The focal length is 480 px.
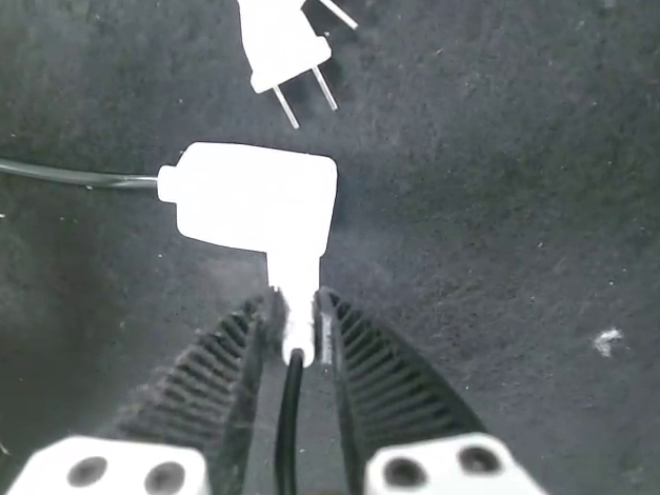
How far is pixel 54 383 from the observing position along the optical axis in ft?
0.714

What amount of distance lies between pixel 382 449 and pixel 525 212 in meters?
0.110

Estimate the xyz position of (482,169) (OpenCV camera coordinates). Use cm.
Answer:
(4.9, -2.5, 15.4)

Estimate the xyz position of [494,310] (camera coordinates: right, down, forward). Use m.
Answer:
(0.062, 0.024, 0.183)

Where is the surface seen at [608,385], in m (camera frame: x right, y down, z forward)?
(0.115, 0.057, 0.199)

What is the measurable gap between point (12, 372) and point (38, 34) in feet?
0.499

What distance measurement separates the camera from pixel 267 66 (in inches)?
5.13

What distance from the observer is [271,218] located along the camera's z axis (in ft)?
0.467

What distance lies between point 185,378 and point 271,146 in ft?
0.273

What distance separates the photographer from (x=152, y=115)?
5.90 inches

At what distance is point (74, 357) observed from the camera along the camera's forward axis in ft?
0.683

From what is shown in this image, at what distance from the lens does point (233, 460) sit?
0.288ft

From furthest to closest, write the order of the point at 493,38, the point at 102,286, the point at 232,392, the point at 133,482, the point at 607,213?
1. the point at 102,286
2. the point at 607,213
3. the point at 493,38
4. the point at 232,392
5. the point at 133,482

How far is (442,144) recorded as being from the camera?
0.493 ft

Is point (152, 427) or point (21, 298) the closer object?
point (152, 427)

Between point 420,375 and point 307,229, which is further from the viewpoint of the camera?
point 307,229

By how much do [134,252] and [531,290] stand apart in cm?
14.7

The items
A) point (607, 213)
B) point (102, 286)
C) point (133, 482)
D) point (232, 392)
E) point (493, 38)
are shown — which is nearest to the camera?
point (133, 482)

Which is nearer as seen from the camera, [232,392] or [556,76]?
[232,392]

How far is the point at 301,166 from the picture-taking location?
14.4 cm

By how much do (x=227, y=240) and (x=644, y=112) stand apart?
0.433 ft

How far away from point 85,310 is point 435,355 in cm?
14.3

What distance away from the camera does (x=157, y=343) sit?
0.202 m
